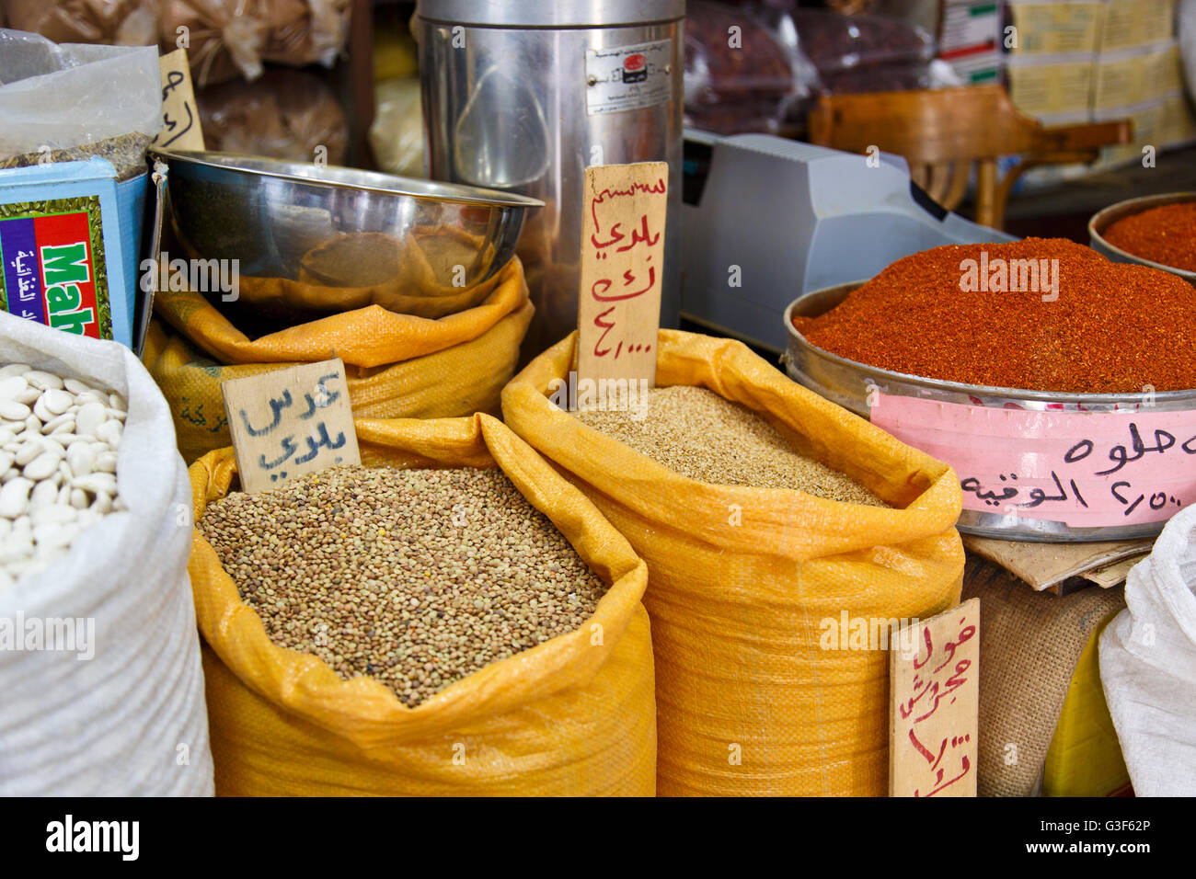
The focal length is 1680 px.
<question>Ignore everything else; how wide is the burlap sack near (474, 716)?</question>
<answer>~0.38 metres</answer>
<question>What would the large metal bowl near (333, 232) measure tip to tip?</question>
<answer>~0.35 metres</answer>
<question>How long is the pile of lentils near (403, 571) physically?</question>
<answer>~0.37 metres</answer>
